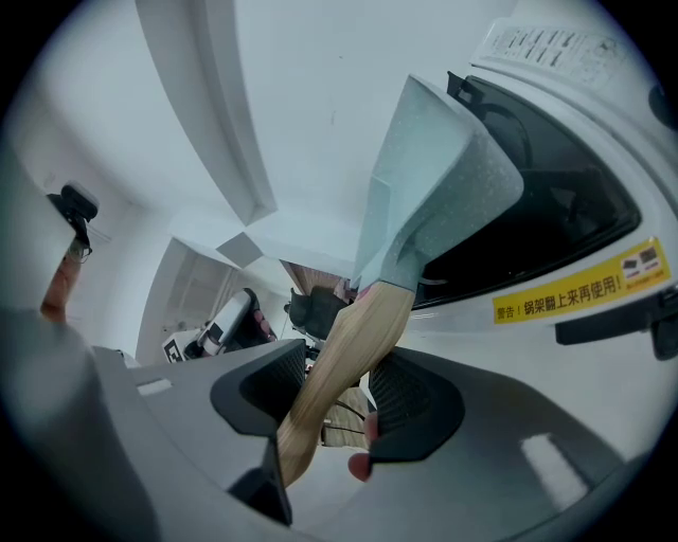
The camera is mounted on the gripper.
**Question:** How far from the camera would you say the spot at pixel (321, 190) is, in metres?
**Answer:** 0.681 metres

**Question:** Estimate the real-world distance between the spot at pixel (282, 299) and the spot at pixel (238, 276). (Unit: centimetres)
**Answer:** 128.1 centimetres

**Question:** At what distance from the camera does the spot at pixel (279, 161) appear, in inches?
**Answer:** 22.1 inches

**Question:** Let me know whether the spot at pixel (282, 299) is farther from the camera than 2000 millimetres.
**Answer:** yes

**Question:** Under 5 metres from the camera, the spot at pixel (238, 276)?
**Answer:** yes

